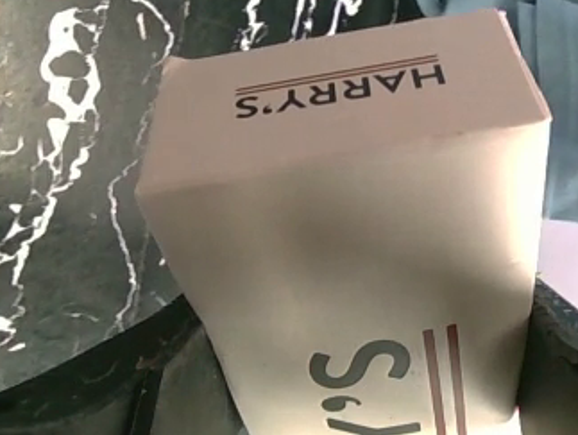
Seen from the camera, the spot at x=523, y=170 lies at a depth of 9.0 centimetres.
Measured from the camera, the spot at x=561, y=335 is 10.0 centimetres away.
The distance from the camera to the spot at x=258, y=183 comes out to 9.3 centimetres.
